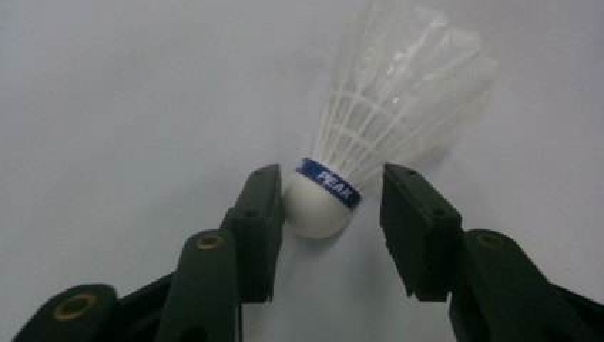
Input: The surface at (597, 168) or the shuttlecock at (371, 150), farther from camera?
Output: surface at (597, 168)
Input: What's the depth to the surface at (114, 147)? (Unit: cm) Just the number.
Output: 11.8
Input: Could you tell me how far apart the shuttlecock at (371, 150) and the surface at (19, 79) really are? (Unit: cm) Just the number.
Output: 13.8
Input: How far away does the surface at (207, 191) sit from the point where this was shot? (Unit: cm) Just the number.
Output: 11.8
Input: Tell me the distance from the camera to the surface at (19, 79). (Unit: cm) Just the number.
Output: 12.1
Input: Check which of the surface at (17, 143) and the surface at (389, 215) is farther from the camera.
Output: surface at (17, 143)
